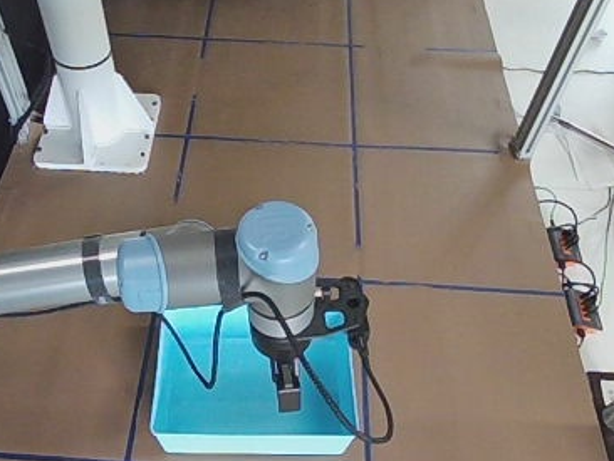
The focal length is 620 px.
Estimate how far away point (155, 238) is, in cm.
60.1
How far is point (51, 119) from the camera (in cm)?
146.8
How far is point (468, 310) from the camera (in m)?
1.197
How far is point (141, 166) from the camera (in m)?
1.411
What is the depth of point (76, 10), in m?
1.178
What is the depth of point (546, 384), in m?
1.110
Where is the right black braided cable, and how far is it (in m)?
(208, 381), 1.104 m
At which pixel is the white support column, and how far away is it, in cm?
(93, 119), 137.1 cm
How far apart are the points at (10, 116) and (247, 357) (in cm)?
82.3
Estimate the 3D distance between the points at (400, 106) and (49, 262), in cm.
113.2
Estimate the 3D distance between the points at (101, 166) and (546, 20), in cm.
148.7
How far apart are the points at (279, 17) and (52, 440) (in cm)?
133.9
